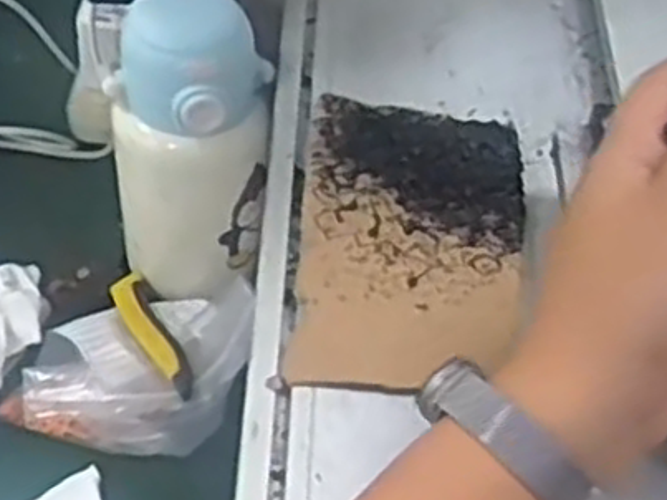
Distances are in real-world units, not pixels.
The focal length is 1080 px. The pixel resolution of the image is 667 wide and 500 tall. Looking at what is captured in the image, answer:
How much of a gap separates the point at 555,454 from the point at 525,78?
31.2cm

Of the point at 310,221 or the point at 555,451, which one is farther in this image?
the point at 310,221

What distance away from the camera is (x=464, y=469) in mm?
294

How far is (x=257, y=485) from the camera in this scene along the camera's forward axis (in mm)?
398

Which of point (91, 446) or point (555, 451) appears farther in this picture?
point (91, 446)

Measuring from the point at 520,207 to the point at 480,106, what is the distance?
81 mm

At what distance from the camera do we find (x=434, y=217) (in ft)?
1.585

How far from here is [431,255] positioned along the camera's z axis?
1.537ft

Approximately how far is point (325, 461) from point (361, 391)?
0.033 m

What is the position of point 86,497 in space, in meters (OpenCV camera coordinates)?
(-0.124, 0.126, 0.549)

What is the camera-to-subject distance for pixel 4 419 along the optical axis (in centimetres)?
58.0

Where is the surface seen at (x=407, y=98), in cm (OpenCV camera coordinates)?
(3.8, -7.6, 55.5)

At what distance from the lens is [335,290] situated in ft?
1.485

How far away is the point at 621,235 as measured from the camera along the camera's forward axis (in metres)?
0.295

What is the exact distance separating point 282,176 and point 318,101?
0.151 ft

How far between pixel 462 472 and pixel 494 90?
0.305 m

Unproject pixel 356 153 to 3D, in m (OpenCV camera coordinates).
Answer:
(0.011, -0.045, 0.507)

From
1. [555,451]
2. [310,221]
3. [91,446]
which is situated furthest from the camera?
[91,446]

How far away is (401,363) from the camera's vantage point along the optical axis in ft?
1.420

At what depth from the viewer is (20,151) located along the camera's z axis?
28.20 inches

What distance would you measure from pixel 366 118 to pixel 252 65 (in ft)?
0.259

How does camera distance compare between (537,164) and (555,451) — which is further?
(537,164)

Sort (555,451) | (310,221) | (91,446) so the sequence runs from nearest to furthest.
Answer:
(555,451), (310,221), (91,446)
